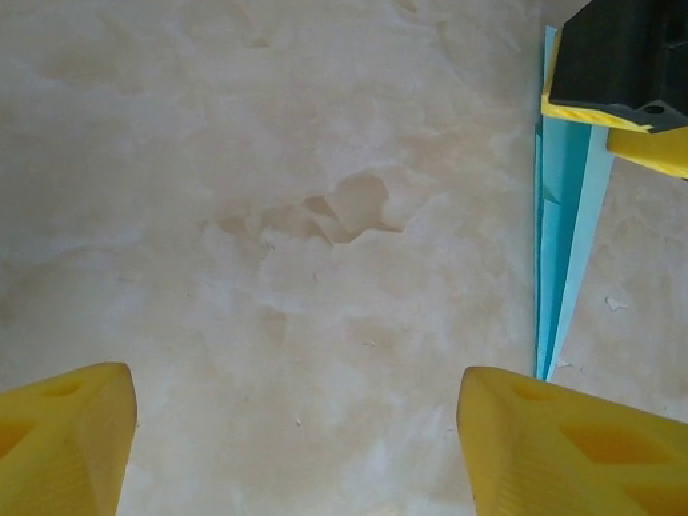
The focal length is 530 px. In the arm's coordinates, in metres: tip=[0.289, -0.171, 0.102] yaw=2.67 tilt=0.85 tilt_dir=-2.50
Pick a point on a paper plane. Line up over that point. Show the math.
Paper plane: pixel (562, 238)
Where the gripper would land: (171, 373)
Offset right in the image ≈ 0.188 m
Offset up in the image ≈ 0.063 m
Image right, in the arm's axes = (cos(yaw), sin(yaw)) = (cos(2.67), sin(2.67)) = (-0.891, 0.454)
Image up, in the arm's axes = (-sin(yaw), cos(yaw)) = (-0.454, -0.891)
Move = offset right × image right + offset up × image up = 0.188 × (-0.891, 0.454) + 0.063 × (-0.454, -0.891) = (-0.196, 0.029) m
Target = tip + move = (0.289, -0.171) + (-0.196, 0.029) = (0.093, -0.142) m
Distance to move = √((-0.196)² + 0.029²) = 0.198 m
Lined up before the move (within 0.02 m)? 0.198 ≥ 0.02, so no
